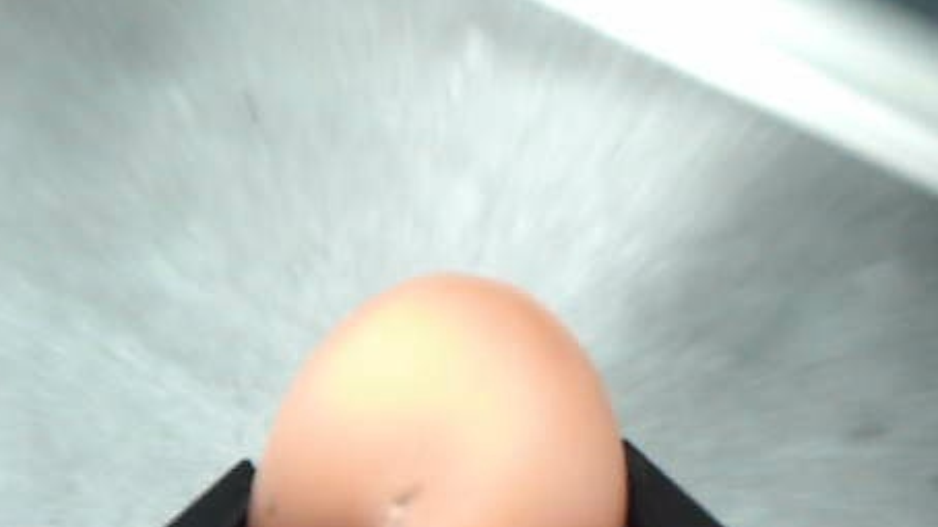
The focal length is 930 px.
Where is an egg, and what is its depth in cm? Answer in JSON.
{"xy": [439, 503], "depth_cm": 8.6}
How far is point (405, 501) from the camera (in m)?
0.086
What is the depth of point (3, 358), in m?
0.273
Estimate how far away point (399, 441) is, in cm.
8.9
